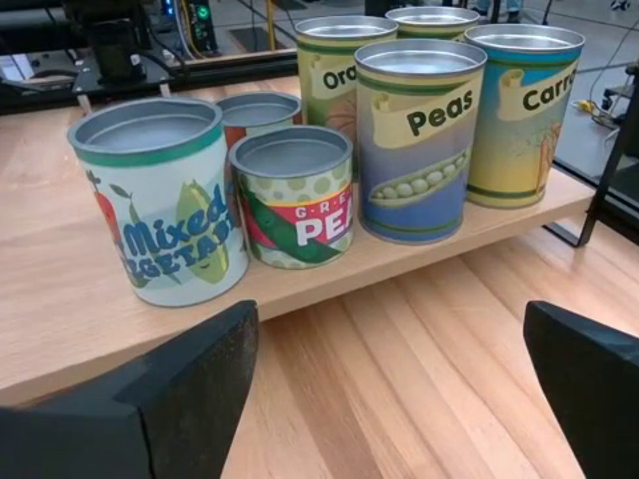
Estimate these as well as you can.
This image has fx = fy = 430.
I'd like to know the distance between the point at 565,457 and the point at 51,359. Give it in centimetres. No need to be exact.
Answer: 24 centimetres
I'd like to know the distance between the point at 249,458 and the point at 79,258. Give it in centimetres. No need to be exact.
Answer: 15 centimetres
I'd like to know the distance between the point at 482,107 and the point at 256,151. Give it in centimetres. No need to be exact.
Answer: 13 centimetres
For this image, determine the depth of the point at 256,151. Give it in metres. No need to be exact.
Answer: 0.25 metres
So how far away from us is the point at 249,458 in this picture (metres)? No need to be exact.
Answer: 0.20 metres
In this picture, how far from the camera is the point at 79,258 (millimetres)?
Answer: 263 millimetres
